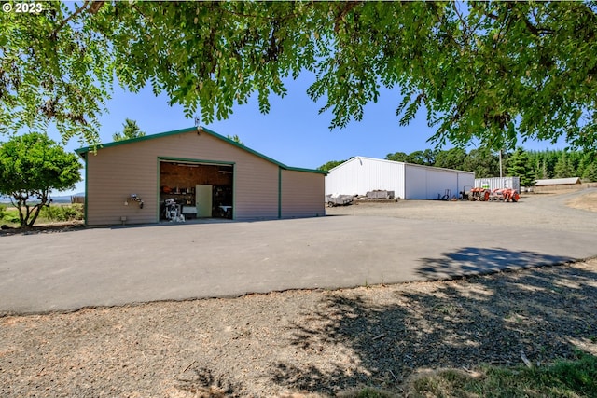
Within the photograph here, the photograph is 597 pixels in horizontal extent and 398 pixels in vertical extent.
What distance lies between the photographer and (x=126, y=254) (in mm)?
5641

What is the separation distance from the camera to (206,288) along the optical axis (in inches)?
145

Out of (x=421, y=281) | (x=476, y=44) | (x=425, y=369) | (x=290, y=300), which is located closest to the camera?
(x=425, y=369)

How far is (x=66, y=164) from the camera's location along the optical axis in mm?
11234

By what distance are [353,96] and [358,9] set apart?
914mm

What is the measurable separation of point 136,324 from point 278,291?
1677 millimetres

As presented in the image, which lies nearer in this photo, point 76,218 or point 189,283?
point 189,283

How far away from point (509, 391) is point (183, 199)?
17.7 metres

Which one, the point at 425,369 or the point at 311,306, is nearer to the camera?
the point at 425,369

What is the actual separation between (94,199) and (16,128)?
811cm

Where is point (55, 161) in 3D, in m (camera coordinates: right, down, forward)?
(-10.16, -1.56, 10.91)

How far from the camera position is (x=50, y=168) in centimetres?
1067

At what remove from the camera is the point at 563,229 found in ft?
30.8

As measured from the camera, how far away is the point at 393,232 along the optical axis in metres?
8.84

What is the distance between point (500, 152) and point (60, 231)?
1302 centimetres

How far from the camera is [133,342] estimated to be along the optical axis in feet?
7.92

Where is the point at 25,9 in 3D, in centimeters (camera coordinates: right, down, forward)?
(-251, -175, 241)

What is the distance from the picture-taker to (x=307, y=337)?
8.30 feet

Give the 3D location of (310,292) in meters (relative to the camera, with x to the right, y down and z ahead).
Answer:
(0.16, 1.29, 3.62)

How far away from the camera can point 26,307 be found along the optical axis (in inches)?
122

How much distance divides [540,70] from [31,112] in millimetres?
6407

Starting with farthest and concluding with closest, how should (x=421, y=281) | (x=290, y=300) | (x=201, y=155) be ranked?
(x=201, y=155) > (x=421, y=281) > (x=290, y=300)

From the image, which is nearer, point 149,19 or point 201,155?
point 149,19
